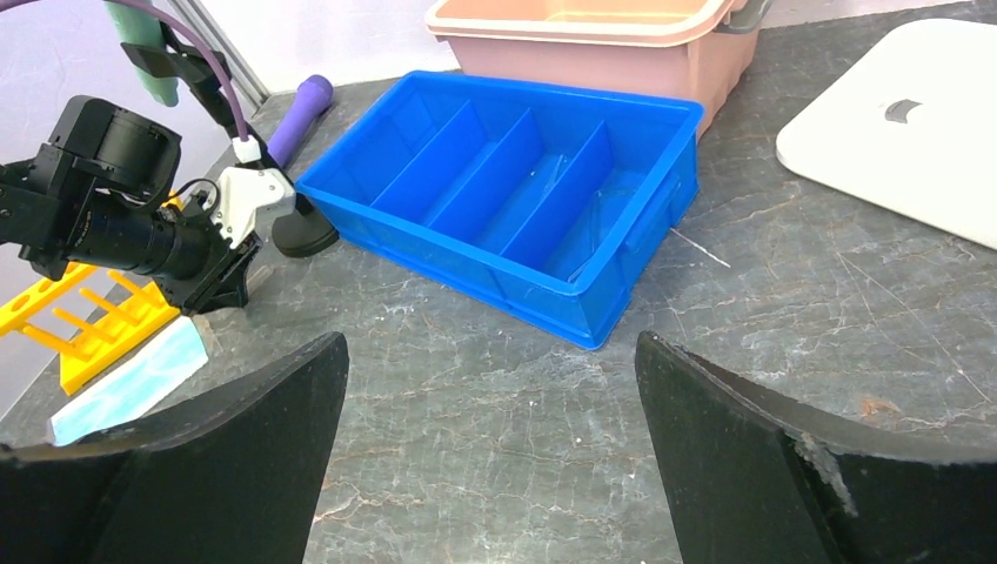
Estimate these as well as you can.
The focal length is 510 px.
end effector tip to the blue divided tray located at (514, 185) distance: 15.2 inches
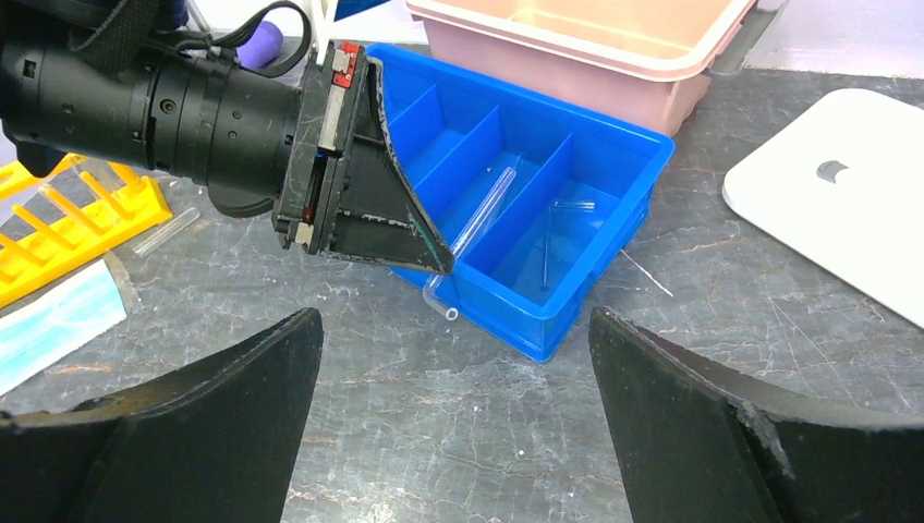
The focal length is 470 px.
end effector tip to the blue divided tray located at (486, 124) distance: 13.8 inches
